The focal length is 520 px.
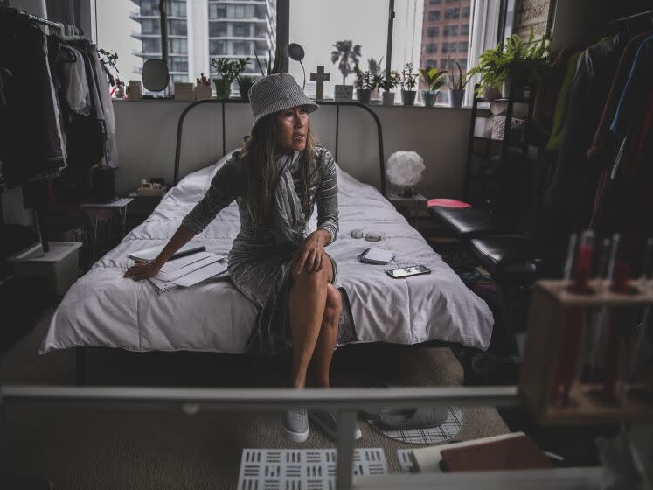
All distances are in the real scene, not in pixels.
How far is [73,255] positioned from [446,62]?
3.21 m

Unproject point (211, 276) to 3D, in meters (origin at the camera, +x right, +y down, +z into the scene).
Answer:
(-0.43, 0.12, 1.92)

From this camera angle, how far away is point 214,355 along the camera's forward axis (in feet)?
6.92

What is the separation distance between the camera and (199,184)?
3.40 m

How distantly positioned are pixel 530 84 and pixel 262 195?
2.16 m

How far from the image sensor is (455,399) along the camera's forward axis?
0.67 meters

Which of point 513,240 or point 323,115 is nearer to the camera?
point 513,240

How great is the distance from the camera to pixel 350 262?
7.09 ft

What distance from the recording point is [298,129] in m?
1.91

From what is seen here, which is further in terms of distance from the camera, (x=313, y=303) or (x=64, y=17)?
(x=64, y=17)

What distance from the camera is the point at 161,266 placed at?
1907 mm

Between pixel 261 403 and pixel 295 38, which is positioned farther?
pixel 295 38

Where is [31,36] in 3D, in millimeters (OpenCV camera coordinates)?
(-1432, -1010, 2471)

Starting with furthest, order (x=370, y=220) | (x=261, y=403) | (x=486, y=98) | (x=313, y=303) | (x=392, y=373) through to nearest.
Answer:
(x=486, y=98), (x=370, y=220), (x=392, y=373), (x=313, y=303), (x=261, y=403)

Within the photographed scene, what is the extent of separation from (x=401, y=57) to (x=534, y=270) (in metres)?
2.75

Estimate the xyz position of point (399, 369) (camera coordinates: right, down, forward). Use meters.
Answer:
(0.31, 0.52, 2.16)

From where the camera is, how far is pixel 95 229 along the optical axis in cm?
338

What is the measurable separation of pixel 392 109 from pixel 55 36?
239 cm

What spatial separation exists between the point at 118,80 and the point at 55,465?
10.3ft

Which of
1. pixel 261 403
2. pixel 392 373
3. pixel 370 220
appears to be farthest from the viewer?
pixel 370 220

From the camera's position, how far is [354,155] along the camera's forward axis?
416 cm

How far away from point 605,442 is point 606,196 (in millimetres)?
1707

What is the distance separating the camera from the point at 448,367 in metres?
2.22
